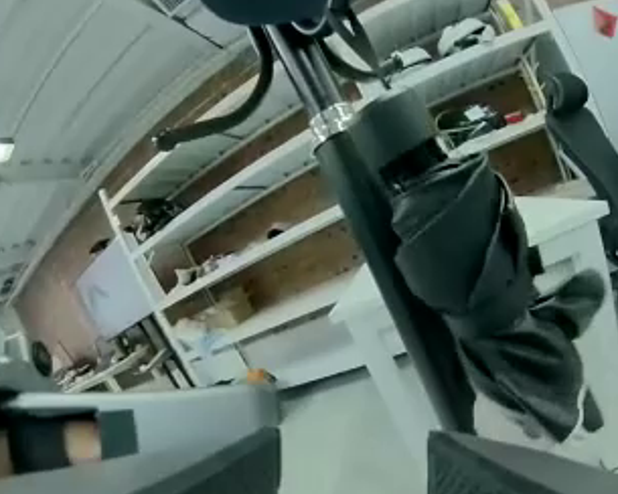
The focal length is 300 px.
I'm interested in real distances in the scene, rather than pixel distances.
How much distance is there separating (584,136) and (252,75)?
7.355 feet

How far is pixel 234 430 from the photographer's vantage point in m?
0.10

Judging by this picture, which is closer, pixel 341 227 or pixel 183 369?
pixel 341 227

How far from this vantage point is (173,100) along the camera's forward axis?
2.52 meters

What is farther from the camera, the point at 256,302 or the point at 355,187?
the point at 256,302

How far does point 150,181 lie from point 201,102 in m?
0.83

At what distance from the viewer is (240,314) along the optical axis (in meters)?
2.37

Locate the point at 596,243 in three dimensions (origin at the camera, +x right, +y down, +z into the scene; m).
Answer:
(0.542, -0.022, 0.433)

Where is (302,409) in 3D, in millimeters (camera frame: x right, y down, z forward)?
(-59, 1005, 1736)

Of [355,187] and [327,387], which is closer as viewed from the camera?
[355,187]

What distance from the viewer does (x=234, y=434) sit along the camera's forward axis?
94 millimetres

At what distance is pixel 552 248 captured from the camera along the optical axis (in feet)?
1.53

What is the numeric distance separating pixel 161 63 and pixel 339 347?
269.6cm

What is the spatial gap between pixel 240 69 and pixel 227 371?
252.1cm

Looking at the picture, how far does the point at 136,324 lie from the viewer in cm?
283.0

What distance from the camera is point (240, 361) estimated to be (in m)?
2.51

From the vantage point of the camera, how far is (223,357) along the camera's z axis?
2.55 metres
